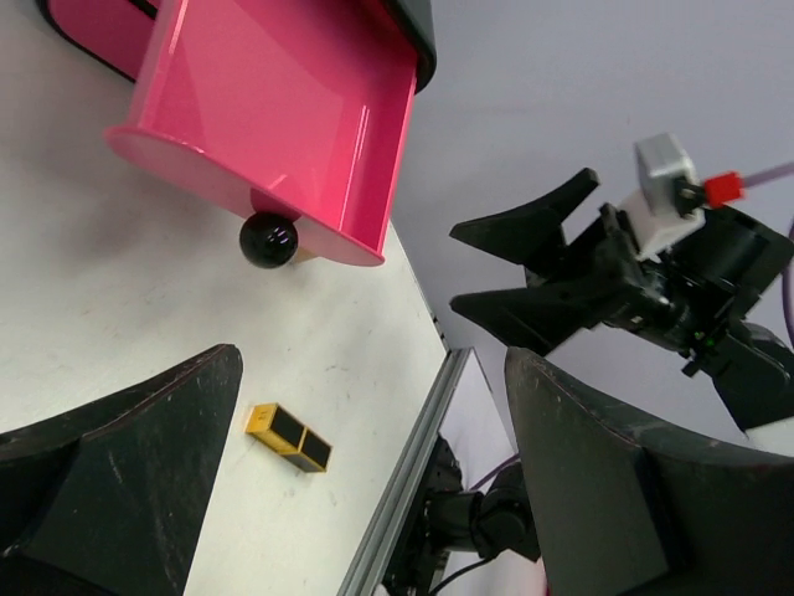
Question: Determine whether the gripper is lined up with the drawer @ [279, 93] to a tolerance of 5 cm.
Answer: no

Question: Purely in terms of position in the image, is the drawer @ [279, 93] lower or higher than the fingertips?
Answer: higher

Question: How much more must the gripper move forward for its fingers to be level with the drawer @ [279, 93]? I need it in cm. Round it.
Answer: 19 cm

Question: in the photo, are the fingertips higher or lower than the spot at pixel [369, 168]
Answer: lower

